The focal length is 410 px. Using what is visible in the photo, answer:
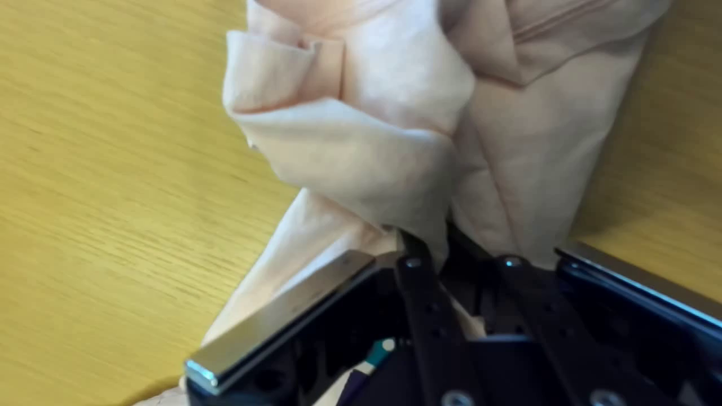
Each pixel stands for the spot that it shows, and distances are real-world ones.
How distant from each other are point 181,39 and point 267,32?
51mm

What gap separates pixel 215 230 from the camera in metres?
0.185

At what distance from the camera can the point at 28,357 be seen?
8.44 inches

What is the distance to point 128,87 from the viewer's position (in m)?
0.175

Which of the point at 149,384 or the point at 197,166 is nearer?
the point at 197,166

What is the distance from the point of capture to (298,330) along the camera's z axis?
0.314ft

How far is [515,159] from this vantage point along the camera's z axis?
0.482ft

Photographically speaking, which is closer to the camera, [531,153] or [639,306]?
[639,306]

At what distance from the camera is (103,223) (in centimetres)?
19.1

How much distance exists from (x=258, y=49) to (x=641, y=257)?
6.53 inches

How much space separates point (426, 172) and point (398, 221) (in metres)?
0.020

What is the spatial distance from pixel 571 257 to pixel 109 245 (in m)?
0.192

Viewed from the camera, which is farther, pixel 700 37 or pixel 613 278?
pixel 700 37

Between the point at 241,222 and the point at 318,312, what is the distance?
9.3 centimetres

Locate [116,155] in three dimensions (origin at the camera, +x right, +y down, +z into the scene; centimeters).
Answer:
(-10.8, -2.1, 18.3)

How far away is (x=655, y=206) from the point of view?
0.162 metres

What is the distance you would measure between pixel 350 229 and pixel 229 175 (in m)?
0.065

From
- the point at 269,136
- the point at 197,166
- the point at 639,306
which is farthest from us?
the point at 197,166

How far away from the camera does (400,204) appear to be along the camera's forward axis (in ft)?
0.439

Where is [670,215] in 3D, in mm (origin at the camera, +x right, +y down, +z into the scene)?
(121, 5, 162)

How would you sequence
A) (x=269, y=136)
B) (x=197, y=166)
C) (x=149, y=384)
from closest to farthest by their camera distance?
1. (x=269, y=136)
2. (x=197, y=166)
3. (x=149, y=384)

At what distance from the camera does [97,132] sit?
181mm

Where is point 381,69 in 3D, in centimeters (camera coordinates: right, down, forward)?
(0.7, -4.5, 13.7)
